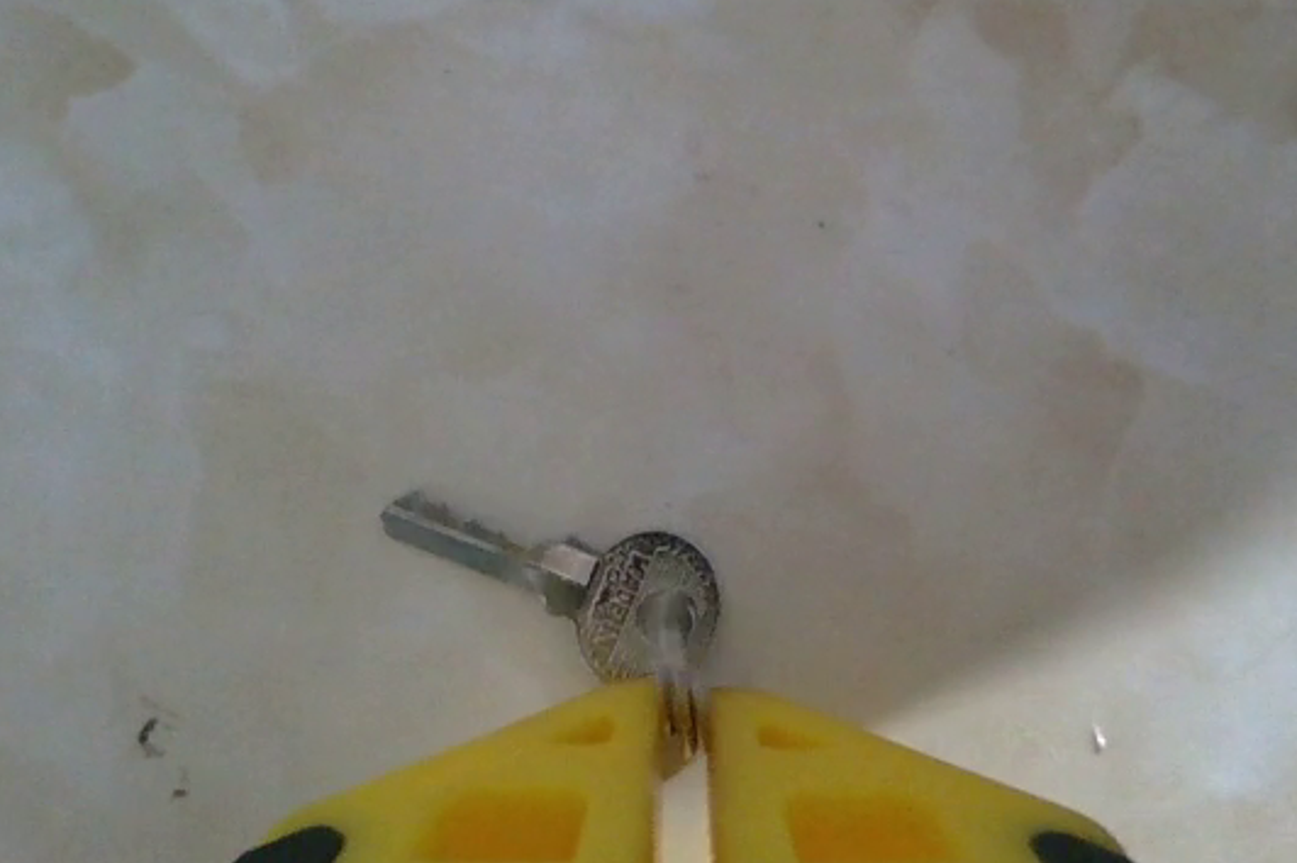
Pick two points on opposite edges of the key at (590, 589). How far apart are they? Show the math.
Real size ≈ 3.5 cm
Opposite edges: (384, 517), (712, 633)
Apparent size = √((712 - 384)² + (633 - 517)²) = 348 px
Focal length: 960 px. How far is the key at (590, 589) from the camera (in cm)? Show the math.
Depth = focal length · real size / apparent size = 960 · 3.5 / 348 = 9.7 cm
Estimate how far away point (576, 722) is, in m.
0.08
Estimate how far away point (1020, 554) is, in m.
0.10
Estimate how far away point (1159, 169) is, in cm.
10.0
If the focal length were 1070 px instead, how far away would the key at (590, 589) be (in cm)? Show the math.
Depth = focal length · real size / apparent size = 1070 · 3.5 / 348 = 10.8 cm
